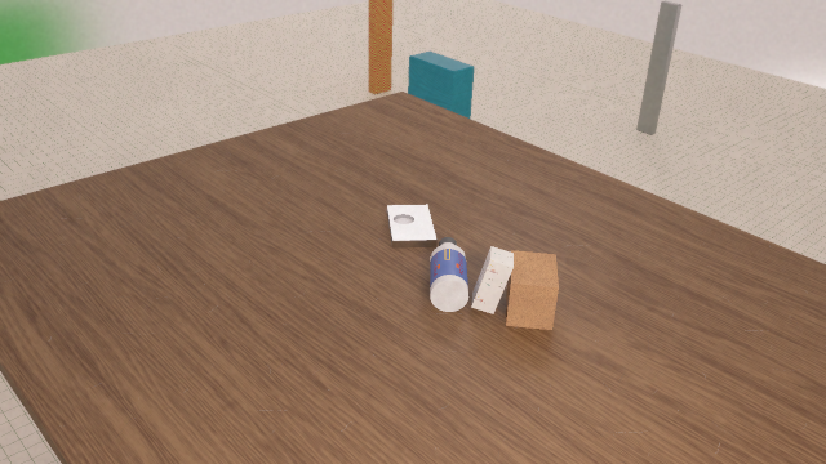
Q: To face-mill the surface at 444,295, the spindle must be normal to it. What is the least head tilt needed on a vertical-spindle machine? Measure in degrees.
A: 90°
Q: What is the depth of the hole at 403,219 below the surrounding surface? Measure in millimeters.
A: 8 mm
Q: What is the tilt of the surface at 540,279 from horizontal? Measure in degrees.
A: 1°
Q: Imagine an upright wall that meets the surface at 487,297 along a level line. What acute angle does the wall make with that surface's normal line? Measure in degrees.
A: 90°
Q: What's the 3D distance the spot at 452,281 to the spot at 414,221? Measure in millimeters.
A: 258 mm
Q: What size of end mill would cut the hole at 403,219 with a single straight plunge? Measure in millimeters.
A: 38 mm
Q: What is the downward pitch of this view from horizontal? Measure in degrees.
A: 30°
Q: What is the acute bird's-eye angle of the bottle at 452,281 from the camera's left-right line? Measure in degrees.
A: 89°
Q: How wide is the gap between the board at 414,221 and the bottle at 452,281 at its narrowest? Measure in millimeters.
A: 40 mm
